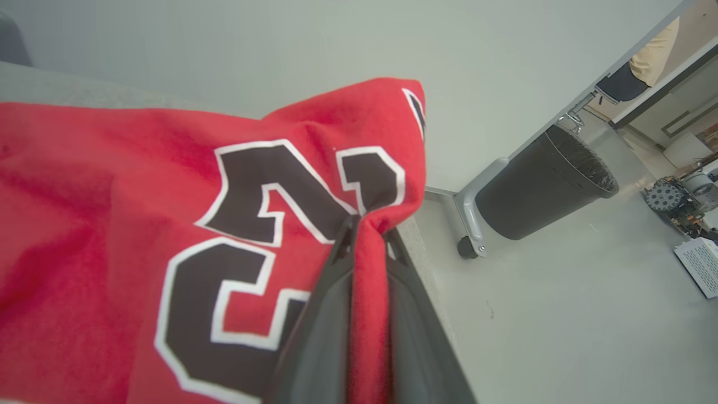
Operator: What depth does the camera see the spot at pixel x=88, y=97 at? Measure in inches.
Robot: 7.5 inches, roughly.
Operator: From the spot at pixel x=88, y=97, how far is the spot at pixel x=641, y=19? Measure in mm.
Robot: 553 millimetres or so.
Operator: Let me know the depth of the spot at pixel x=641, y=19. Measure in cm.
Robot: The camera is 30.3 centimetres from the spot at pixel x=641, y=19.
